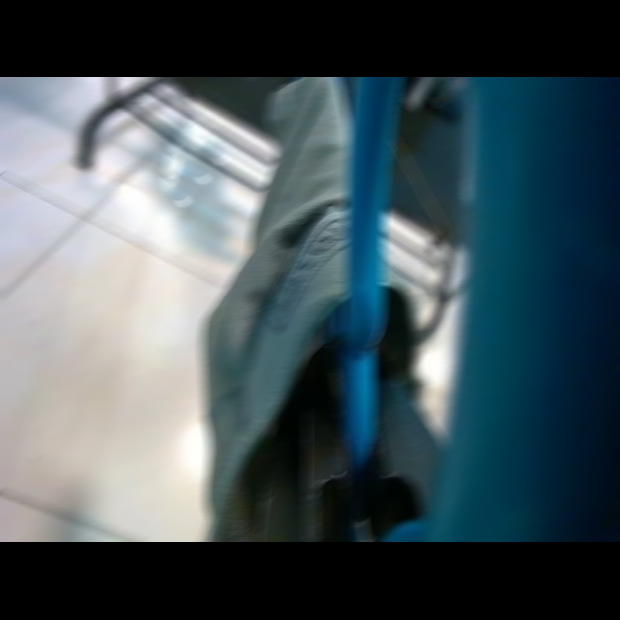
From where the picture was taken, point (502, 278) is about 58 mm away.
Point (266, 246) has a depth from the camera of 130 mm.
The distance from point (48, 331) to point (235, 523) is 794 mm.
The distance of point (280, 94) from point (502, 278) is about 239 mm.
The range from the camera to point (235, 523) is 75 mm.
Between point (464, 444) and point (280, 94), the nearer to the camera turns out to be point (464, 444).
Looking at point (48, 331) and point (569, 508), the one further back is point (48, 331).
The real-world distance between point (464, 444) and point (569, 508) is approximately 16 mm.
